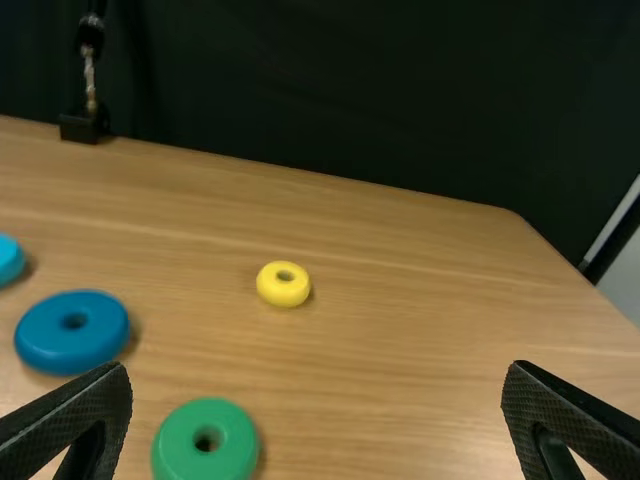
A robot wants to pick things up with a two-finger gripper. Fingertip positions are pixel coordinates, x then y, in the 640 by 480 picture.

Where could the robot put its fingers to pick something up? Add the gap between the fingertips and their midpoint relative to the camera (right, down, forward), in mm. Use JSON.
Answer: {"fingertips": [[244, 282], [319, 299]], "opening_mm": 70, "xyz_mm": [-29, 45, 356]}

